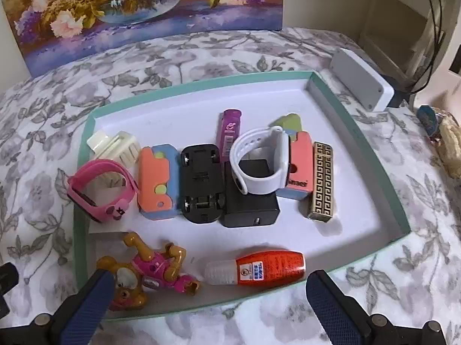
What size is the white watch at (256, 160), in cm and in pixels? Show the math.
Actual span ~ 4.3 cm
Edges: (229, 161), (288, 159)
Span in the image = sqrt((288 - 229)**2 + (161 - 159)**2) = 59 px
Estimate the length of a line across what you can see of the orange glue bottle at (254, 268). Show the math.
Actual span ~ 2.4 cm
Edges: (254, 253), (254, 286)
Span in the image = 286 - 253 = 33 px
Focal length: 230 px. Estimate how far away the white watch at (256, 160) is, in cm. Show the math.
Distance = focal length * actual span / span in the image = 230 * 4.3 / 59 = 16.8 cm
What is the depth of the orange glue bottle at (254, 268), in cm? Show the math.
Distance = focal length * actual span / span in the image = 230 * 2.4 / 33 = 16.7 cm
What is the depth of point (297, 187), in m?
0.18
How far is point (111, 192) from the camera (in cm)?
18.5
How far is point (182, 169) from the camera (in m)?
0.20
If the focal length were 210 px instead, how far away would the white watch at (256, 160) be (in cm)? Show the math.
Distance = focal length * actual span / span in the image = 210 * 4.3 / 59 = 15.3 cm
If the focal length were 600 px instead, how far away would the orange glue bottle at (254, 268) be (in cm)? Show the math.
Distance = focal length * actual span / span in the image = 600 * 2.4 / 33 = 43.6 cm
